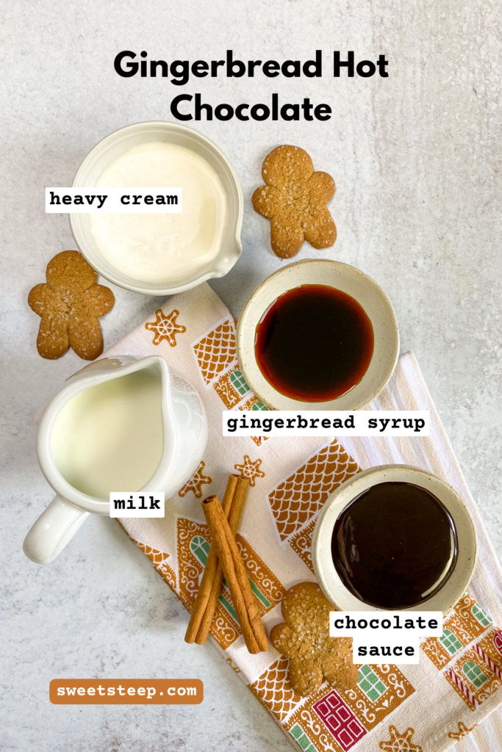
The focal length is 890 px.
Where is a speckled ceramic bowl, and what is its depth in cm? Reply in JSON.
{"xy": [362, 486], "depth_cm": 43.9}
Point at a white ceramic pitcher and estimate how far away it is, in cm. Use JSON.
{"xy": [165, 473], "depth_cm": 40.2}
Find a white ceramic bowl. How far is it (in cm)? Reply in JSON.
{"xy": [168, 136], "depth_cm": 45.9}
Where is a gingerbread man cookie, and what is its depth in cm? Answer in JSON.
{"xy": [312, 642], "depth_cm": 46.9}
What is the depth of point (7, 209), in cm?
49.3
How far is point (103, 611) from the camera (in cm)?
49.4
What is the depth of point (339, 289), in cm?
45.6
